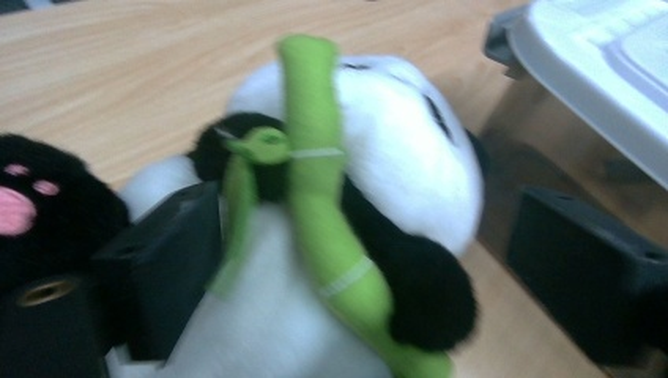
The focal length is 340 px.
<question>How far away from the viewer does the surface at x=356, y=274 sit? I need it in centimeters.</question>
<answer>Approx. 10.2 cm.</answer>
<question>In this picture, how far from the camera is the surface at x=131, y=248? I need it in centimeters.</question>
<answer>Approx. 6.1 cm.</answer>
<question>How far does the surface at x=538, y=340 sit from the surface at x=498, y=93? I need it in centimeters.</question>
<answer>Approx. 23.5 cm.</answer>
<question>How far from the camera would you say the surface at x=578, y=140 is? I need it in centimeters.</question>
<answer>Approx. 16.2 cm.</answer>
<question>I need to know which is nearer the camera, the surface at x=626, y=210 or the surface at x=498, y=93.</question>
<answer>The surface at x=626, y=210.</answer>
